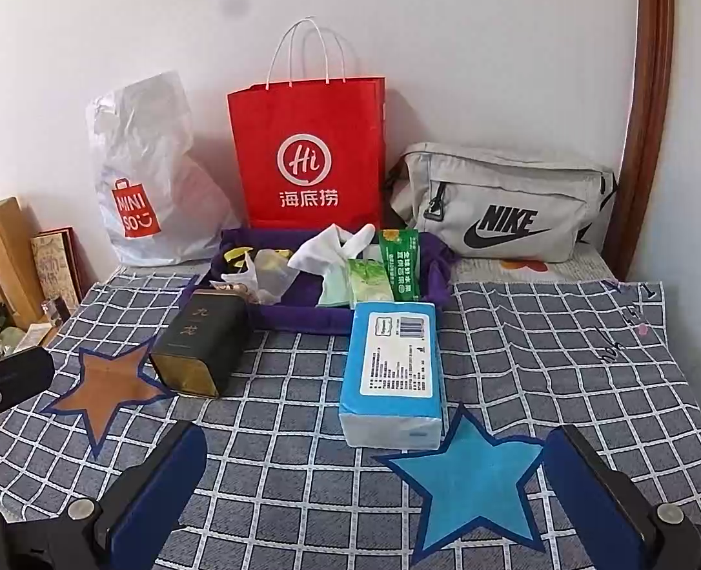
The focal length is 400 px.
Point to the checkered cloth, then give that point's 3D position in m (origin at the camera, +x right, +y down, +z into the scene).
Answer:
[304, 486], at (-0.043, 0.178, 0.321)

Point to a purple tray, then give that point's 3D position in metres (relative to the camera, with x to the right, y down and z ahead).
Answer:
(297,319), at (-0.065, 0.042, 0.486)

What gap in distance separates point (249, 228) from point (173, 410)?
364mm

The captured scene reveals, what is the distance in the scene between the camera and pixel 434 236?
0.62 metres

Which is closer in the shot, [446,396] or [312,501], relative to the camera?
[312,501]

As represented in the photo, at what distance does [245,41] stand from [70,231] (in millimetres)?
655

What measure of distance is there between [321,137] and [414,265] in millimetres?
238

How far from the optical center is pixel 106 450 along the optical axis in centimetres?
34.7

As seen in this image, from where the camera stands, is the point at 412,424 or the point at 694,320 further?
the point at 694,320

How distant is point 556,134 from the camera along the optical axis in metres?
0.63

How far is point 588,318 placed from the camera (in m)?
0.49

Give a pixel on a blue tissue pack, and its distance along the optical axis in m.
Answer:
(394,373), 0.358 m

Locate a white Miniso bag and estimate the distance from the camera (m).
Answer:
(142,176), 0.535 m

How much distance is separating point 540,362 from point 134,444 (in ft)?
1.53

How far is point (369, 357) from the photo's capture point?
0.38m

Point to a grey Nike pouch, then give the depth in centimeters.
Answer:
(504, 208), 57.7 centimeters

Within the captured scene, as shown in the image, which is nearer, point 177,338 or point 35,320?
point 177,338

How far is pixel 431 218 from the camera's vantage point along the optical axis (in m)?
0.62

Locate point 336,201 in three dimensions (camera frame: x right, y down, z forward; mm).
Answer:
(-23, -133, 630)

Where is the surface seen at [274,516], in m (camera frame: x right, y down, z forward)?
(-0.069, 0.198, 0.298)

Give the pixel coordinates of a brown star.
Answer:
[110, 382]

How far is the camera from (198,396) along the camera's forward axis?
1.368 ft

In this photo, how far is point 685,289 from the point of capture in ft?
1.64
